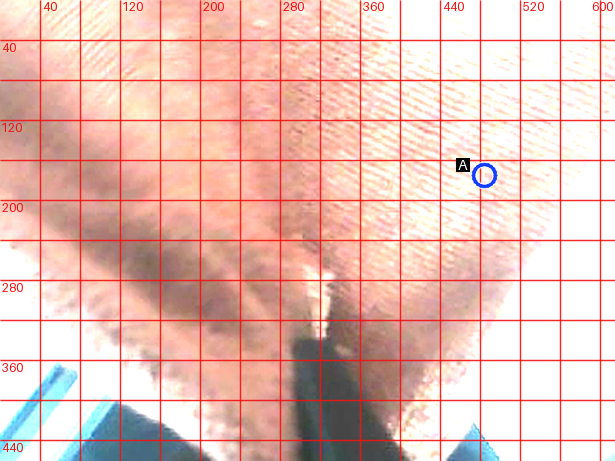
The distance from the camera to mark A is 142 mm.
